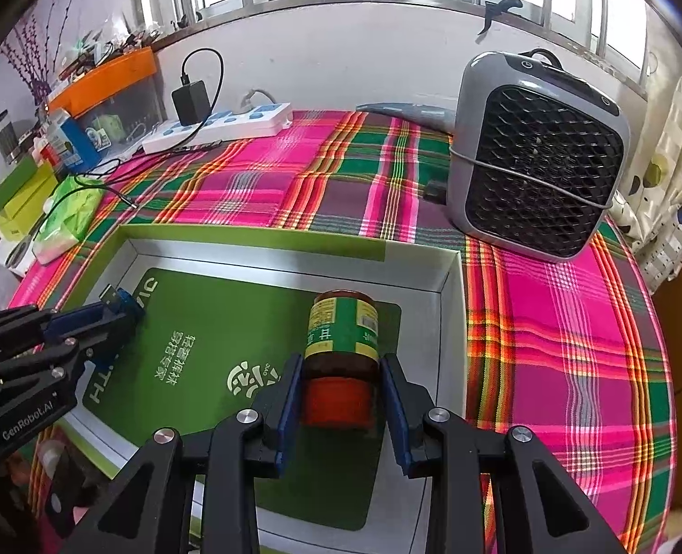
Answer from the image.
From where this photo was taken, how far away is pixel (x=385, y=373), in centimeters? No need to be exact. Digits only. 10
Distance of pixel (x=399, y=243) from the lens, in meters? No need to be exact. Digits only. 0.13
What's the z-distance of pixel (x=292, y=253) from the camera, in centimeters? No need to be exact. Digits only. 15
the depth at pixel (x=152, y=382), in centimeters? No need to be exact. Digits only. 12
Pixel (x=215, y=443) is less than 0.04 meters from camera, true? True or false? false
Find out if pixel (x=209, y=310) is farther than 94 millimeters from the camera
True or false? true
